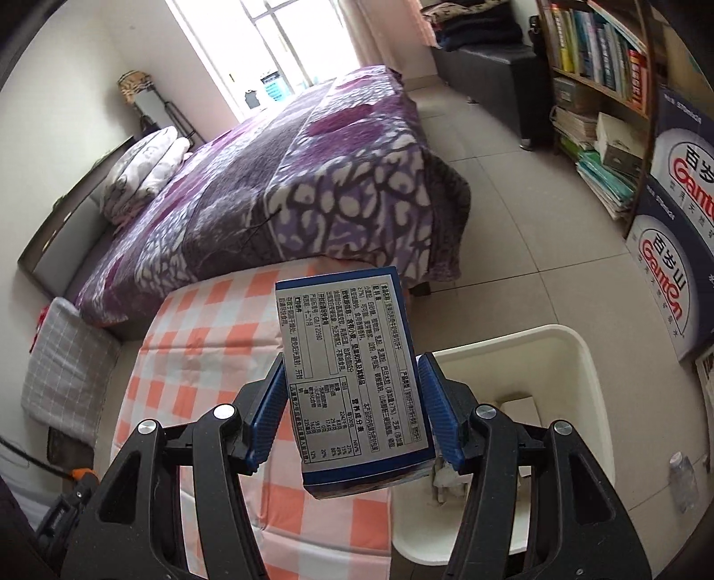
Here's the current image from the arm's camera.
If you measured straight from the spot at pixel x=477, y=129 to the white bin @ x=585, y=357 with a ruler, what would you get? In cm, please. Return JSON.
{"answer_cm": 124.9}
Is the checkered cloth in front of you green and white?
No, it's orange and white.
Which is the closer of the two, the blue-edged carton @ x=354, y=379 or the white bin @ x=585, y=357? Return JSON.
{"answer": "blue-edged carton"}
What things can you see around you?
A bed, a window, a bookshelf with books, a checkered cloth, a printed box, a white bin and stacked cartons.
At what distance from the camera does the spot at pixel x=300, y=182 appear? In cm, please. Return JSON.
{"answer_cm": 44.3}
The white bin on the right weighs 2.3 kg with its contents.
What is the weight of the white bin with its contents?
2.3 kg
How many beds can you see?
One bed
